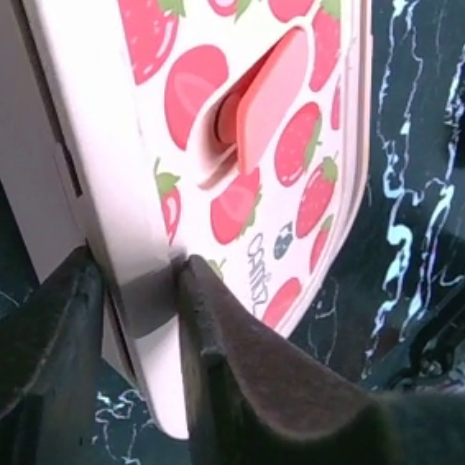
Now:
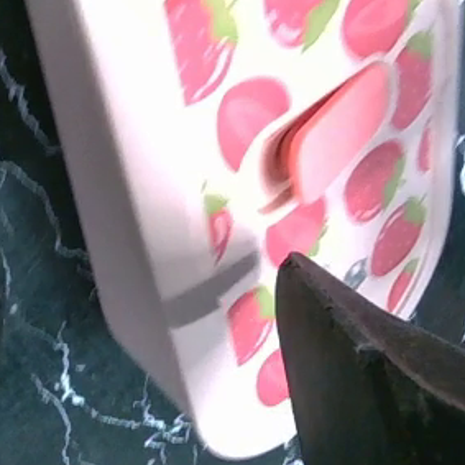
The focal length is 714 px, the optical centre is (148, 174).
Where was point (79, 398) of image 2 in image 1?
hidden
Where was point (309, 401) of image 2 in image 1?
on the gripper
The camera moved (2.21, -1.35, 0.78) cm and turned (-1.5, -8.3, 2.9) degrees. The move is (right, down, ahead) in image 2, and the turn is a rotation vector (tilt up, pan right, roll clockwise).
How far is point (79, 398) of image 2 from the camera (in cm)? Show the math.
In image 1: hidden, so can't triangulate
Estimated depth ≈ 22.1 cm
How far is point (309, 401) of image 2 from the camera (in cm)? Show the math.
In image 1: it moves with the camera, so can't triangulate
Estimated depth ≈ 11.7 cm
